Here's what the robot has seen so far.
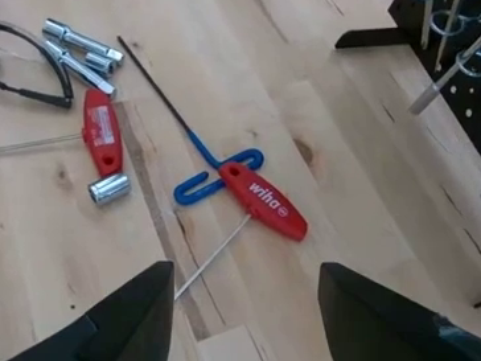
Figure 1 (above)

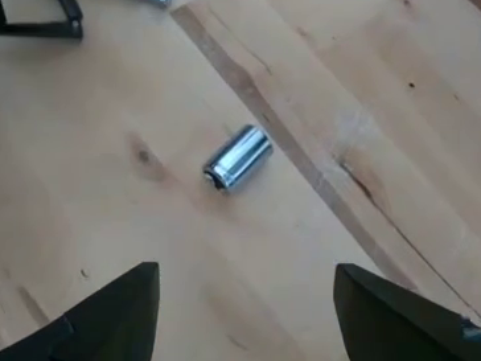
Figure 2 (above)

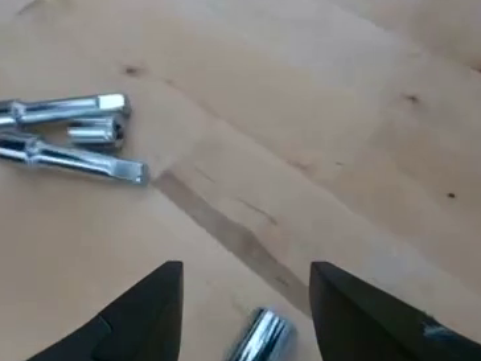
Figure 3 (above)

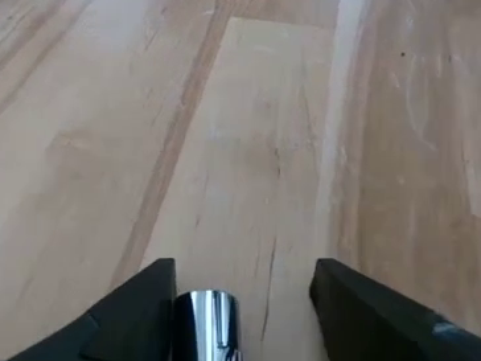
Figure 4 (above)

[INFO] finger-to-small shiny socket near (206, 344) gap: 41mm
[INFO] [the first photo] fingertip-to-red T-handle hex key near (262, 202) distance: 193mm
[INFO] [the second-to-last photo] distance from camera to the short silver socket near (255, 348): 134mm
